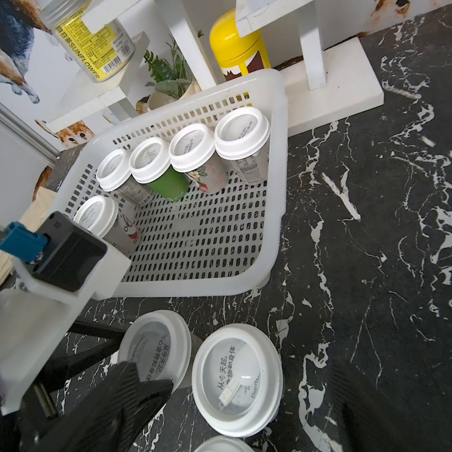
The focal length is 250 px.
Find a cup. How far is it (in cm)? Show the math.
Pixel: (196, 161)
Opposite edges: (174, 168), (216, 154)
Apparent span = sqrt((216 - 174)**2 + (168 - 154)**2) = 44 px
True span ~ 6.1 cm
Depth = focal length * true span / apparent span = 250 * 6.1 / 44 = 34.7 cm
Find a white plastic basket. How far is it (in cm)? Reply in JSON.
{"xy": [208, 248], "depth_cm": 35.0}
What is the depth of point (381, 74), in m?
0.374
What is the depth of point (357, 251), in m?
0.269
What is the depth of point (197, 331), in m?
0.304
